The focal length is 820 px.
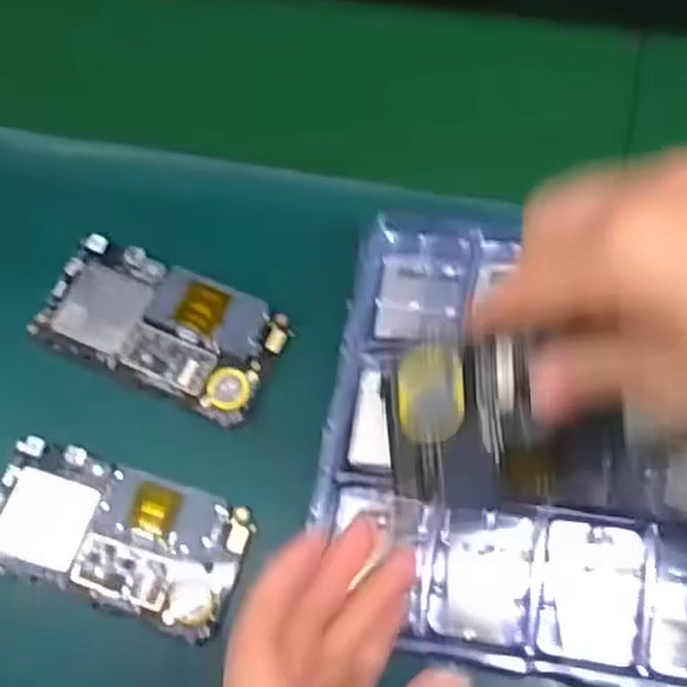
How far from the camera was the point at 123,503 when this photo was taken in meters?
0.395

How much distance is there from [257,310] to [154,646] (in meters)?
0.168

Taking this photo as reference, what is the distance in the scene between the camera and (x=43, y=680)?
1.213 ft

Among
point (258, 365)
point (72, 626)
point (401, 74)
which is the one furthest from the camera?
point (401, 74)

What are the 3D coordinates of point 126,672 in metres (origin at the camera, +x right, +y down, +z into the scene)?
(-0.097, 0.148, 0.363)

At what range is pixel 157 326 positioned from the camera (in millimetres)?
428

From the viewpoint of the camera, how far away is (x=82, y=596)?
0.382 m

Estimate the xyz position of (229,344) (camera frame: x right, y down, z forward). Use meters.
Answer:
(-0.058, 0.001, 0.419)

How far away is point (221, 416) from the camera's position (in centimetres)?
40.8

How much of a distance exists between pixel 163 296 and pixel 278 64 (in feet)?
1.291

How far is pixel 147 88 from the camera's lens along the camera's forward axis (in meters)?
0.778

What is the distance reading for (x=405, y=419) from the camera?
24.1 cm

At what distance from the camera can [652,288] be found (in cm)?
18.8

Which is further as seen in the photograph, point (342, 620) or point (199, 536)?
point (199, 536)

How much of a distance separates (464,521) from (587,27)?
471mm

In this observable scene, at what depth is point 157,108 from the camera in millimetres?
774

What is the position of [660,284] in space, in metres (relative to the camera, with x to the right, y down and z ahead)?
(0.073, -0.014, 0.187)

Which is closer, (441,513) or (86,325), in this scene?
(441,513)

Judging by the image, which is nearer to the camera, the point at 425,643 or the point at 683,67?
the point at 425,643

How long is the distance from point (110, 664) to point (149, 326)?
166 millimetres

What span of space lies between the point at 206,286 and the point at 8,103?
442mm

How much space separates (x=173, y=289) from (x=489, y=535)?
206mm

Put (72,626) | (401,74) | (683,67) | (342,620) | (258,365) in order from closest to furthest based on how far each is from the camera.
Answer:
(342,620) < (72,626) < (258,365) < (683,67) < (401,74)
